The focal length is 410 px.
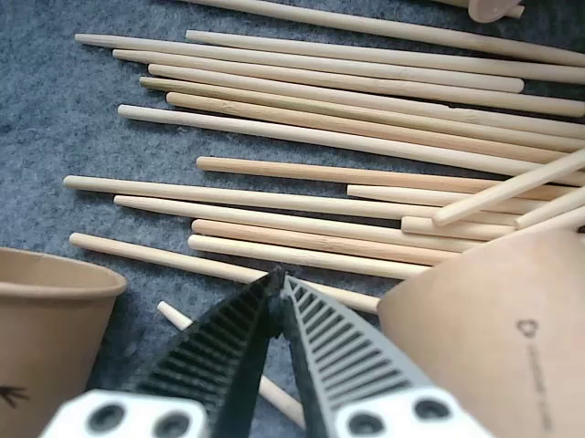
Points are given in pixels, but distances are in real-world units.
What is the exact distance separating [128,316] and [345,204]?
9.4 cm

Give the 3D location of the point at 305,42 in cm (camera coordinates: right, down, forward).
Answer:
(0.6, -7.5, 17.4)

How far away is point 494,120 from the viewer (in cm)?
14.8

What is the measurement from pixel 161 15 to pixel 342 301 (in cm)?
15.3

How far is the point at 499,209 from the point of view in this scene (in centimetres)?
14.2

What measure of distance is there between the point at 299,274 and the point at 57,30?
6.70 inches

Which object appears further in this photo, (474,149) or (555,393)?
(474,149)

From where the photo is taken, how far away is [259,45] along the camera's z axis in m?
0.17

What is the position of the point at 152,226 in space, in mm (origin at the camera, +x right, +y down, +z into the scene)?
(-56, 3, 168)

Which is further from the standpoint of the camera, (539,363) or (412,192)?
(412,192)

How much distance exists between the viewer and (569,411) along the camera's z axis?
73mm

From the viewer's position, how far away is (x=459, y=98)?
0.500 feet

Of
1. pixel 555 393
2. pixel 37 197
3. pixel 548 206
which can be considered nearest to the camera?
pixel 555 393

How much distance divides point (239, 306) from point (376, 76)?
10.4 centimetres

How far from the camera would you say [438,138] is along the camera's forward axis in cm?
15.1

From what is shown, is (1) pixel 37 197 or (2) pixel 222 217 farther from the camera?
(1) pixel 37 197

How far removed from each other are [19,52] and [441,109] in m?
0.20

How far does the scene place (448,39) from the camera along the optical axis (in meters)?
0.16

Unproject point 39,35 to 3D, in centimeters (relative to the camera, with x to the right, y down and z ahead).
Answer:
(-12.4, -9.1, 20.3)

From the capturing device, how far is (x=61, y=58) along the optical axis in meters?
0.20

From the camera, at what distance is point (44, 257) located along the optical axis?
16.7 cm

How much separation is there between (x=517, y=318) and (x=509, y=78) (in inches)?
4.04

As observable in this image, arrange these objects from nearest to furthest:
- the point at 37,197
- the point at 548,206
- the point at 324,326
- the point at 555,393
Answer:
the point at 555,393, the point at 324,326, the point at 548,206, the point at 37,197
